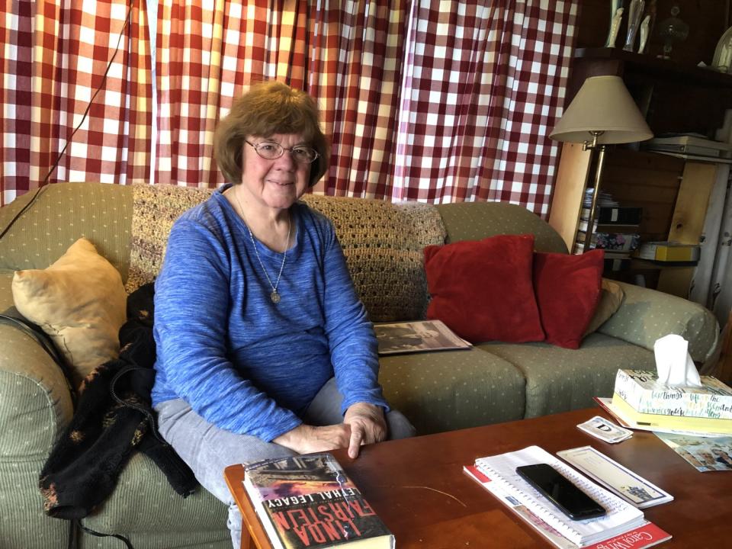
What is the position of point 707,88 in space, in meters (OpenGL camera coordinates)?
(2.05, 1.12, -3.52)

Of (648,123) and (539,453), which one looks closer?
(539,453)

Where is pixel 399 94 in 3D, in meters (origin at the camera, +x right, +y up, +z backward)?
(0.15, 0.81, -2.64)

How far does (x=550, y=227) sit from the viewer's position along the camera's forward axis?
8.63 ft

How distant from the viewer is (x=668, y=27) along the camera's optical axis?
3072 mm

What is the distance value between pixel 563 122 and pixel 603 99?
0.18 meters

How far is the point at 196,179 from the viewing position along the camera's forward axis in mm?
2229

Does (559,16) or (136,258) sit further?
(559,16)

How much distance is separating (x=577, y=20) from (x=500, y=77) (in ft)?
1.67

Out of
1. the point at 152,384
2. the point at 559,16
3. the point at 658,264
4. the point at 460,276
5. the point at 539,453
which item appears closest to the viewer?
the point at 539,453

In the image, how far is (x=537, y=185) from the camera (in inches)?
118

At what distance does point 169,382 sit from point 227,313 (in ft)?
0.62

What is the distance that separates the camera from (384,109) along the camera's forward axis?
2547 millimetres

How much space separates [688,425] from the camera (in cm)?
128

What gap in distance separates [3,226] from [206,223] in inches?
31.3

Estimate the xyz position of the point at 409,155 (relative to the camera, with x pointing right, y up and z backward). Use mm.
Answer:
(201, 546, -2686)

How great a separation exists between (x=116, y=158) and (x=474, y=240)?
4.50ft

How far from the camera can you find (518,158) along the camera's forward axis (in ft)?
9.58

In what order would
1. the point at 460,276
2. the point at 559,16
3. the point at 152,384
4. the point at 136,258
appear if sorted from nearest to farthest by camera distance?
the point at 152,384
the point at 136,258
the point at 460,276
the point at 559,16

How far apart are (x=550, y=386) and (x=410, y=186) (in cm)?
123

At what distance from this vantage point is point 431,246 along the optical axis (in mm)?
2221

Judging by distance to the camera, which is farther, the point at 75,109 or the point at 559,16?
the point at 559,16

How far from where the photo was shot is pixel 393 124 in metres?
2.61
